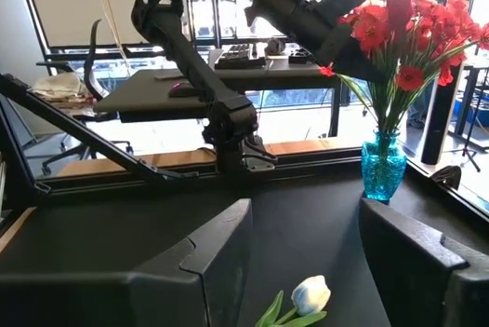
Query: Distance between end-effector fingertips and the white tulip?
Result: 255 mm
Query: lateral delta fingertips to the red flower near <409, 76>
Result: right: 155 mm
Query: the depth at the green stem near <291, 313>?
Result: 334 mm
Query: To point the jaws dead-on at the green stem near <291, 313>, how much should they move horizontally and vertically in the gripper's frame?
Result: left: 1 mm / down: 222 mm
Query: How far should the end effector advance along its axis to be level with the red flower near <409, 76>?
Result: 311 mm
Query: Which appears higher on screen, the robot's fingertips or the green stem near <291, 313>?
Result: the robot's fingertips
